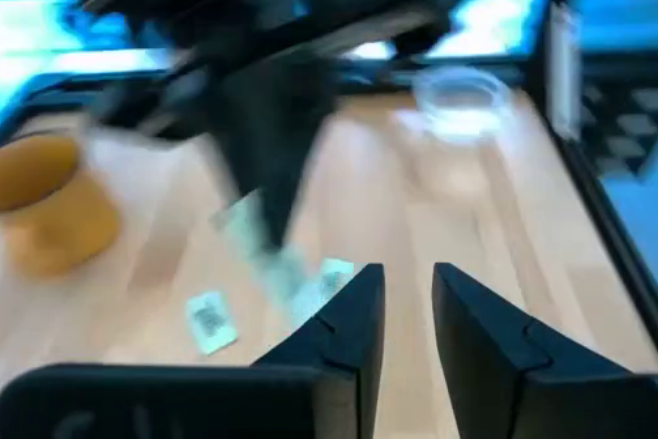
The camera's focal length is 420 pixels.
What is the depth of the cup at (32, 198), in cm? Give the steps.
Physical span ≈ 13.5 cm
Endpoints: (2, 146), (72, 266)
Span in pixels = √((72 − 2)² + (266 − 146)²) = 139 px
Depth = focal length × physical span ÷ span in pixels = 420 × 13.5 ÷ 139 = 40.8 cm
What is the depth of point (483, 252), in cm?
42.1
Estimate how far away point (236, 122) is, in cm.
19.1
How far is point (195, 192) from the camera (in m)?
0.493
